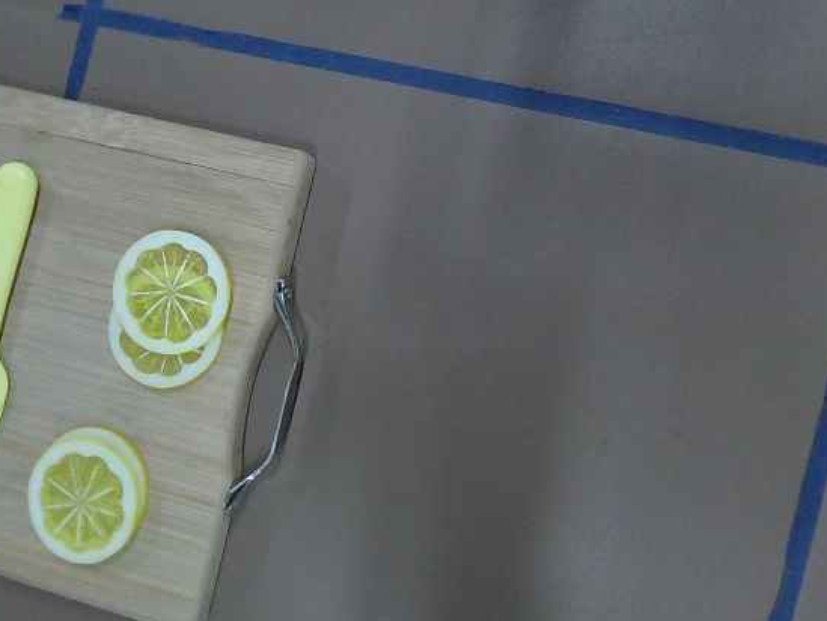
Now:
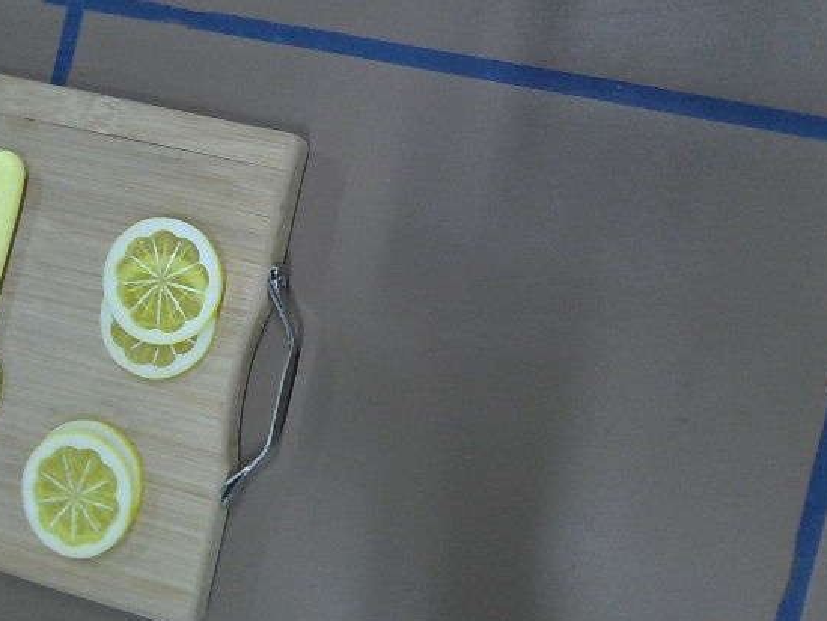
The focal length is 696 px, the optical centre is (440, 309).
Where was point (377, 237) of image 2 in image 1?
[381, 252]
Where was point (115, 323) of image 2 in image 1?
[123, 333]
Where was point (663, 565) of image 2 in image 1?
[657, 576]
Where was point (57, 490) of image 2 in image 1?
[64, 496]
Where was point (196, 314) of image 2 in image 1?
[204, 325]
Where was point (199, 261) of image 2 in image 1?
[207, 273]
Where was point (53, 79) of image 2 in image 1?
[66, 93]
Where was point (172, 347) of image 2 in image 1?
[179, 357]
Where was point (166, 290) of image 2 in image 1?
[175, 301]
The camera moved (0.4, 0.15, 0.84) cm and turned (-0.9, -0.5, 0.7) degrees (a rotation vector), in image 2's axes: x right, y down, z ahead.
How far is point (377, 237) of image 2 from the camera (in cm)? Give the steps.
Same point in image 1: (381, 252)
Lens distortion: small
With the camera's turn undone = (381, 252) rotated by (0.9, 0.5, -0.7) degrees = (386, 242)
Parallax in x = 386 - 377 = 9 px, too small to triangulate
Depth by eye: about 32.6 cm
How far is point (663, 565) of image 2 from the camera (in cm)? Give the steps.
Same point in image 1: (657, 576)
Lens distortion: small
With the camera's turn undone = (657, 576) rotated by (0.9, 0.5, -0.7) degrees = (666, 562)
Parallax in x = 666 - 663 = 3 px, too small to triangulate
Depth by eye: about 30.6 cm
